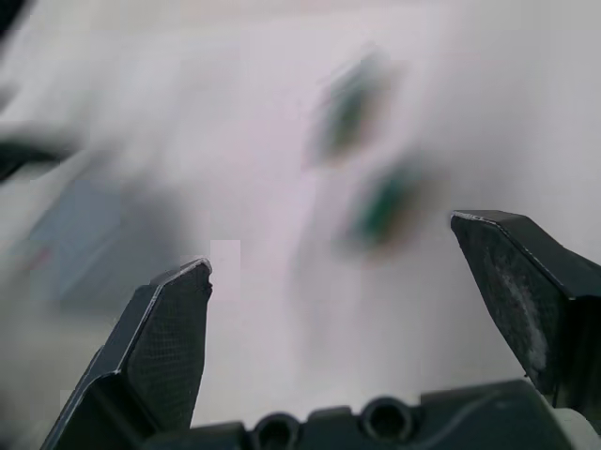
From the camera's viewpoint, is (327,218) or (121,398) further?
(327,218)

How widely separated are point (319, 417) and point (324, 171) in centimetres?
15.5

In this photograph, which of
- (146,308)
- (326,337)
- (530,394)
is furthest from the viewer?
(326,337)

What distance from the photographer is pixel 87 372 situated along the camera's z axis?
6.2 cm

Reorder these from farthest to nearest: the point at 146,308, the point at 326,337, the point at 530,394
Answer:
1. the point at 326,337
2. the point at 146,308
3. the point at 530,394

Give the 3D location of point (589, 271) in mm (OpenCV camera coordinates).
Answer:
(49, 8, 62)

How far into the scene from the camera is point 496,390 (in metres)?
0.050

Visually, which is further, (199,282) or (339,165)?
(339,165)

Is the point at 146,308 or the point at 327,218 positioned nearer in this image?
the point at 146,308

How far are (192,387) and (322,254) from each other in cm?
11.1

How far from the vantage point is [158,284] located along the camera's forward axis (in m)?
0.079

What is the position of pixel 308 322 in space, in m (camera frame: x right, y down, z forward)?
(0.004, 0.047, 0.173)

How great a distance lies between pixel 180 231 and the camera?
22.7 cm

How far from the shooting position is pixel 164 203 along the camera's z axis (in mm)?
242

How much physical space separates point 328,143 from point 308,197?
1.34 inches

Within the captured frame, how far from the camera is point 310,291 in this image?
0.179m

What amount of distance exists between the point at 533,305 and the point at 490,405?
2.8 cm

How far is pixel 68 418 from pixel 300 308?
127mm

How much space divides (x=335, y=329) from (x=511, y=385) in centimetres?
12.0

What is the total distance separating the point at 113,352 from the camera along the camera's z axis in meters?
0.064

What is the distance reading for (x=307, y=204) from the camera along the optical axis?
0.200 metres

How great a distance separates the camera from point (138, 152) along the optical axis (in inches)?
10.84

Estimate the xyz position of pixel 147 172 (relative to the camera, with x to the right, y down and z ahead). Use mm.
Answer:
(-109, -36, 261)
